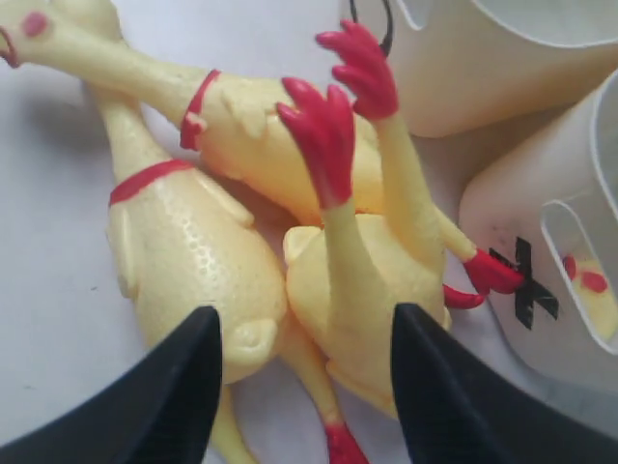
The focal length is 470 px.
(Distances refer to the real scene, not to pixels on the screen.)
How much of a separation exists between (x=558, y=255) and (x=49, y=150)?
307 mm

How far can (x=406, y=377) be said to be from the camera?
0.345ft

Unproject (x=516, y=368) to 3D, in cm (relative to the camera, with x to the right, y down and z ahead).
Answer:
(14.4, 10.8, 33.2)

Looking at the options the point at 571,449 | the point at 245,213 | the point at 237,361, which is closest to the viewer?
the point at 571,449

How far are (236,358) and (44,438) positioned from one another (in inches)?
6.33

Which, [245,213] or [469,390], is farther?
[245,213]

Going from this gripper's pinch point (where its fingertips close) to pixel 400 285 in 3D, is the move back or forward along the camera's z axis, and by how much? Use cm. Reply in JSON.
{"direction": "forward", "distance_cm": 9.8}

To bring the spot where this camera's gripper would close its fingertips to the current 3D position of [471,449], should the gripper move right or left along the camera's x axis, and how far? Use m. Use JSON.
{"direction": "right", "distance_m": 0.024}

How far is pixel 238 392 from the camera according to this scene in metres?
0.290

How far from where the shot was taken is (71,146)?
1.009 ft

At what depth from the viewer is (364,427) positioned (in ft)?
0.987

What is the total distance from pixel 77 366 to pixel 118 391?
22.9 centimetres

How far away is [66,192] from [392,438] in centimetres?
25.6

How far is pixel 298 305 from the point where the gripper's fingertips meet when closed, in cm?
11.9

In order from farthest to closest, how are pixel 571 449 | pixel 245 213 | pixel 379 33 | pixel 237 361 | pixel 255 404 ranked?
1. pixel 379 33
2. pixel 255 404
3. pixel 245 213
4. pixel 237 361
5. pixel 571 449

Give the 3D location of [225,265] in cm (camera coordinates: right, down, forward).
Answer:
(-4.1, 2.6, 23.5)

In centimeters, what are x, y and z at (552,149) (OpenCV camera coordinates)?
(12.3, -3.2, 24.1)

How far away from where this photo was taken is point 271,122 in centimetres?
25.4

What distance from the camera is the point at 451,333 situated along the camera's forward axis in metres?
0.329

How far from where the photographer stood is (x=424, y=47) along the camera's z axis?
269 millimetres

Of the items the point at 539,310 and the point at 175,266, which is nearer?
the point at 175,266

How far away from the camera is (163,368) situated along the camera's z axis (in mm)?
87

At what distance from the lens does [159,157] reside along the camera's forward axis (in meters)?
0.267

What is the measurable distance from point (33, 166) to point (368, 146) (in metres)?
0.208

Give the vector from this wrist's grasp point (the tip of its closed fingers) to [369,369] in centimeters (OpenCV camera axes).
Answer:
(3.0, 4.2, 10.5)

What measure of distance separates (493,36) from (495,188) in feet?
0.335

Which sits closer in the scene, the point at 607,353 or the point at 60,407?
the point at 607,353
